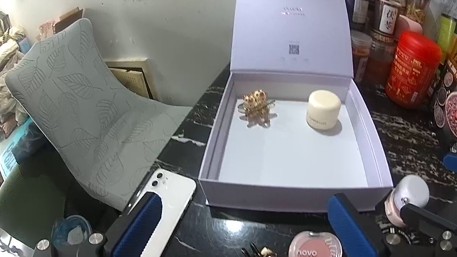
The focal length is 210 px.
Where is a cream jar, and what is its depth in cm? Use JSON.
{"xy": [323, 110], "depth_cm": 31.0}
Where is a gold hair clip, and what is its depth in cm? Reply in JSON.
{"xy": [256, 108], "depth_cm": 34.5}
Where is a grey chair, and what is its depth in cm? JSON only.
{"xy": [78, 103], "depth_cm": 59.9}
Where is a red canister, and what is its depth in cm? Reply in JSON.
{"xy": [413, 68], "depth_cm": 31.0}
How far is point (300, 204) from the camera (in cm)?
23.4
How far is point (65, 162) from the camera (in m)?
0.558
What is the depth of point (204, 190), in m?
0.236
